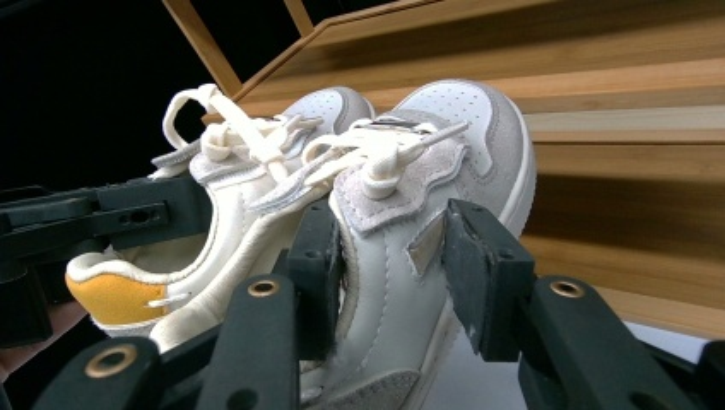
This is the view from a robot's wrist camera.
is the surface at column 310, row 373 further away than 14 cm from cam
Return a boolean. False
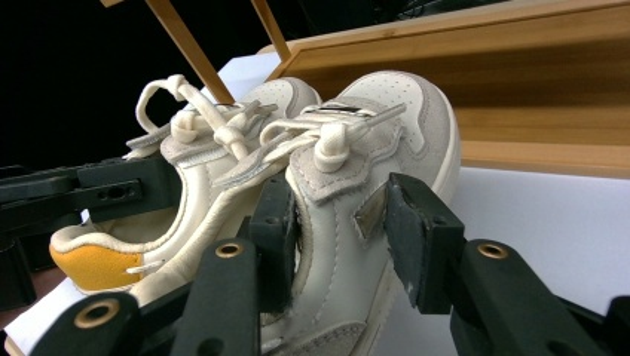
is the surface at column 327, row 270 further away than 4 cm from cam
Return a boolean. True
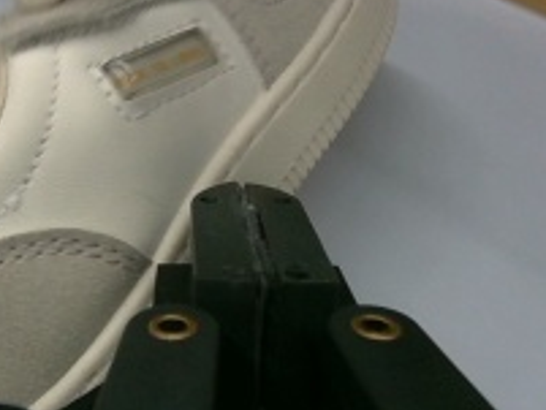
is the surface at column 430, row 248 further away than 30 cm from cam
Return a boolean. False
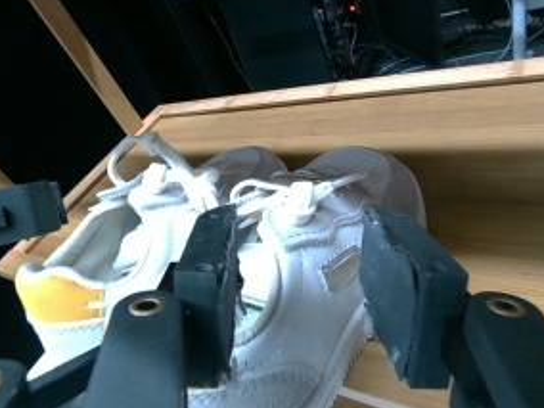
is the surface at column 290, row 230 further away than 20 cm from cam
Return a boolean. False
